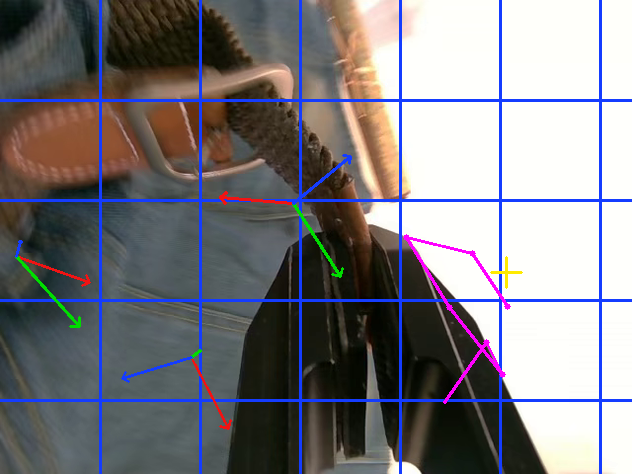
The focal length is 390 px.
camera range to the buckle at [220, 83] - 0.10 metres.
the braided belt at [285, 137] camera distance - 0.10 metres.
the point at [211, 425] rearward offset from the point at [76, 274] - 0.06 metres.
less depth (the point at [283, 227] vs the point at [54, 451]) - The point at [54, 451].
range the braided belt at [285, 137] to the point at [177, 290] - 0.14 metres.
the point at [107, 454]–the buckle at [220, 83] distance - 0.16 metres.
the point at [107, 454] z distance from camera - 0.16 metres.
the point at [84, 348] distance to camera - 0.16 metres.
